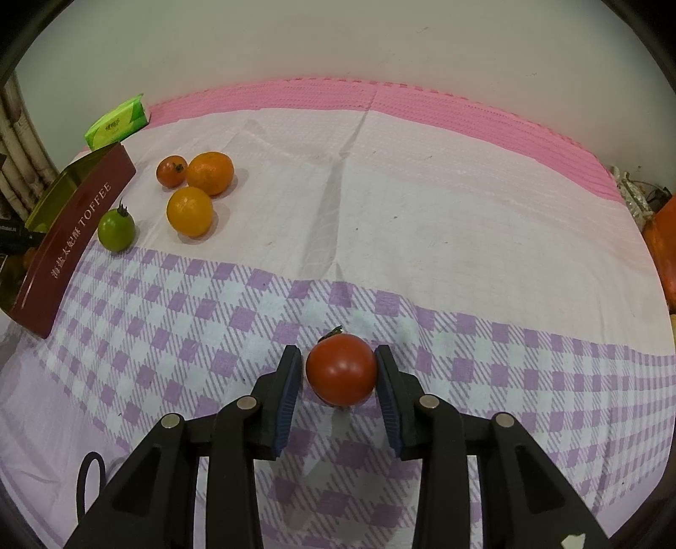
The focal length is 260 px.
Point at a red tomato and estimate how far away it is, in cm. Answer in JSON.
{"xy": [341, 368], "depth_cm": 9.8}
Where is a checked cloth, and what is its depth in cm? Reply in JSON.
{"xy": [507, 359], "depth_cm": 12.2}
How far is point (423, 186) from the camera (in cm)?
19.0
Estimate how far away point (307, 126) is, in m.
0.244
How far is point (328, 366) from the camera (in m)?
0.099
